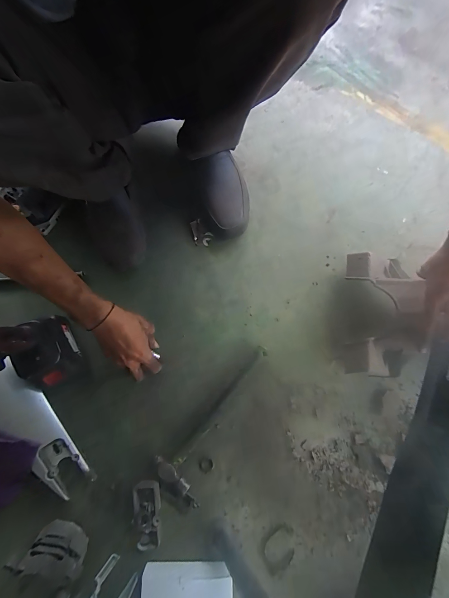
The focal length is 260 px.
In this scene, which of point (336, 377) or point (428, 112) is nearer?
point (336, 377)

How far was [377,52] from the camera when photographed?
0.638 metres

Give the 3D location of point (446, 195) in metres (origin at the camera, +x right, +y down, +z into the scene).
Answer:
(0.485, -0.226, 0.570)

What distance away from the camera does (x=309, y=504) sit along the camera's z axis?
45.6 cm

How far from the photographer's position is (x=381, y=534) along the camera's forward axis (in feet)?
0.657

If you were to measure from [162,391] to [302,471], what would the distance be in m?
0.290

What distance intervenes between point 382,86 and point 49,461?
1055 mm

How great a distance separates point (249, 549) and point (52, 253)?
566 mm

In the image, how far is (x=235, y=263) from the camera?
54.1 centimetres

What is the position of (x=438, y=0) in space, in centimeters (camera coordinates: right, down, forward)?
(54.7, -76.5, 66.8)

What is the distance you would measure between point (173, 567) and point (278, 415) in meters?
0.286

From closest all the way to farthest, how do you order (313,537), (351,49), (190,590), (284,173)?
(190,590), (313,537), (284,173), (351,49)

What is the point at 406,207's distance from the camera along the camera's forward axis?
22.17 inches

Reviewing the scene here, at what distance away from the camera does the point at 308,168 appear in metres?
0.580

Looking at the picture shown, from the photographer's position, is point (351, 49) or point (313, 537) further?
point (351, 49)

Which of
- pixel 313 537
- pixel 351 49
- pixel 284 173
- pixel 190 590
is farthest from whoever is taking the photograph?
pixel 351 49

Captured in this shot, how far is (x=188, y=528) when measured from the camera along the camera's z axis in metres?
0.443

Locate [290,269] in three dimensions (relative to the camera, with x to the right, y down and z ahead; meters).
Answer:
(0.136, -0.061, 0.540)

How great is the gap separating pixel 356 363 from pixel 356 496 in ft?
0.788

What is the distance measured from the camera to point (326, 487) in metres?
0.462

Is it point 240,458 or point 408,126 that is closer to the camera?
point 240,458

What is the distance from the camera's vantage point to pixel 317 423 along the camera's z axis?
483 mm

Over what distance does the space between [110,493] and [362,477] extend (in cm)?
44.6
